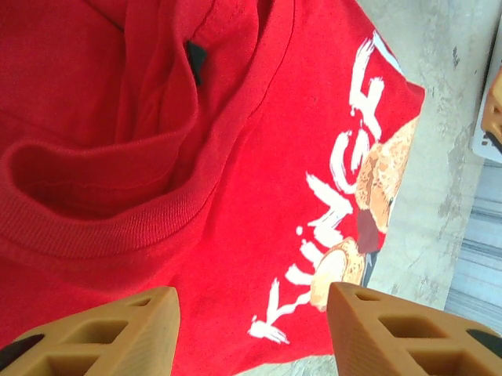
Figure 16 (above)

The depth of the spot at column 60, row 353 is 5.9 centimeters.
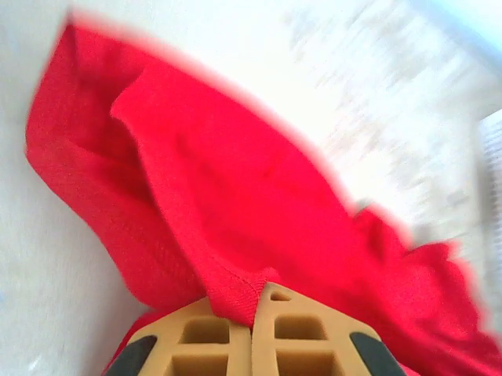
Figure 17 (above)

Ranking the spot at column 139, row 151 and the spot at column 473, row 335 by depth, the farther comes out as the spot at column 473, row 335.
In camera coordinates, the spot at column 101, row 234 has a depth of 18.5 centimeters.
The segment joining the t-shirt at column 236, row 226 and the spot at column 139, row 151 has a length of 8.8 centimeters.
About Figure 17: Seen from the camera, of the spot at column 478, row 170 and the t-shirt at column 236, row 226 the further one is the spot at column 478, row 170.
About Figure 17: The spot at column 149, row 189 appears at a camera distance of 18.7 centimeters.
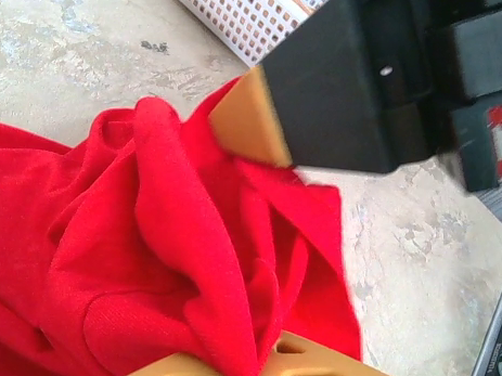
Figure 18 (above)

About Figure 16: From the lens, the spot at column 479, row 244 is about 65.5 centimeters away.
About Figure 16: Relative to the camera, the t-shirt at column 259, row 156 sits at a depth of 16.2 centimeters.
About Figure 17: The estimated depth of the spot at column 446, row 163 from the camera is 43.5 centimeters.
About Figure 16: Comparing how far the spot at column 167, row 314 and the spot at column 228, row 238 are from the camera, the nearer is the spot at column 167, row 314.
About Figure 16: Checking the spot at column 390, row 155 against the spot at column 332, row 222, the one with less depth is the spot at column 332, row 222.
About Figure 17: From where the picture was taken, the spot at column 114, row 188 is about 18.4 centimeters away.
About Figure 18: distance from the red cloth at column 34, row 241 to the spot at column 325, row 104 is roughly 15.1 centimeters
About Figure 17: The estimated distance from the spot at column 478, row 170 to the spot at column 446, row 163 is 9.8 centimeters.
